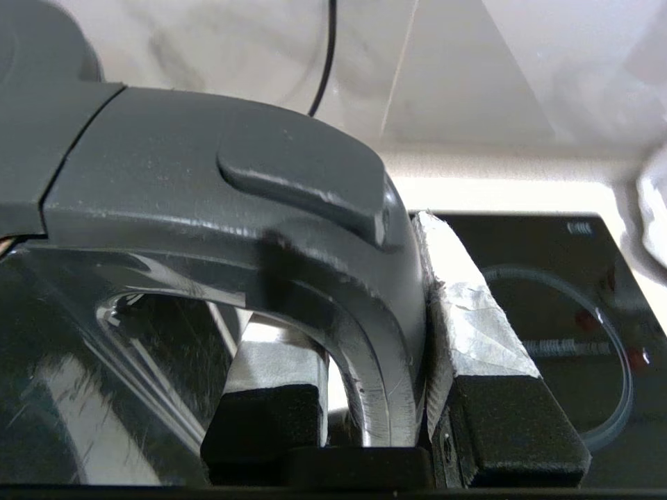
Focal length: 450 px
Prompt: Is pixel [648, 467] out past 20 centimeters from the camera? Return a boolean.
Response: true

Prompt: How far is it from pixel [554, 80] over to pixel [648, 467] in centimetres?
Response: roughly 37.4 centimeters

Prompt: How distant is pixel [619, 132] from pixel [532, 269] in centimetres?
Response: roughly 18.4 centimeters

Prompt: how about pixel [532, 269], is it farther than 23 centimeters from the camera
Return a boolean.
Response: true

Prompt: Report the point-to-point distance between pixel [657, 362] and pixel [409, 85]. (in centimetres)
Response: roughly 38.4 centimeters

Prompt: I need to know: is pixel [619, 132] over 70 centimeters from the camera? Return a boolean.
Response: false

